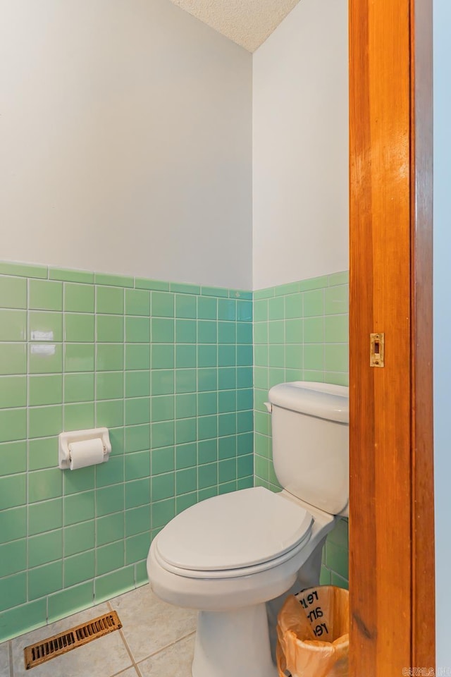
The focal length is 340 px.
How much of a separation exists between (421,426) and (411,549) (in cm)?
19

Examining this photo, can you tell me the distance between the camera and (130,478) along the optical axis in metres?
1.31

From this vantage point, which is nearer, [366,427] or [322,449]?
[366,427]

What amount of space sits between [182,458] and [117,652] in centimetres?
63

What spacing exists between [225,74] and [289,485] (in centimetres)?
182

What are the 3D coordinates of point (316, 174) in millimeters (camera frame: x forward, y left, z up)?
(1347, -360, 651)

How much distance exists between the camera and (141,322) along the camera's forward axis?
4.44ft

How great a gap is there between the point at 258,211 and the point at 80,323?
3.25ft

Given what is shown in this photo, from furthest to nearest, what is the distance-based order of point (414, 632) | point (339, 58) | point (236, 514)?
point (339, 58), point (236, 514), point (414, 632)

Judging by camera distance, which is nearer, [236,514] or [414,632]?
[414,632]

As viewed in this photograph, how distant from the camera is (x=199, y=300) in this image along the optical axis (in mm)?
1505

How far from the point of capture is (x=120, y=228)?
4.31ft

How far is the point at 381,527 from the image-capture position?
1.82 ft

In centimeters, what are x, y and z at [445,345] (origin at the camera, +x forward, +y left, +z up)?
(59, -38, -1)

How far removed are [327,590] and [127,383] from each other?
3.06 ft

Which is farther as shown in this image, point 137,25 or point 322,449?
point 137,25

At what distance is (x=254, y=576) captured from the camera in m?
0.81

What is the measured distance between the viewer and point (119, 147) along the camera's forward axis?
4.31ft

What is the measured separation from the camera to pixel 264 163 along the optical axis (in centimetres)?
162

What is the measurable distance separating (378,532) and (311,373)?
2.69 ft

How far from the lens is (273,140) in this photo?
1570 mm

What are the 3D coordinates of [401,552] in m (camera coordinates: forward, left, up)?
(0.53, -0.27, -0.33)

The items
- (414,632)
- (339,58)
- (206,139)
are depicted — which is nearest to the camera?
(414,632)
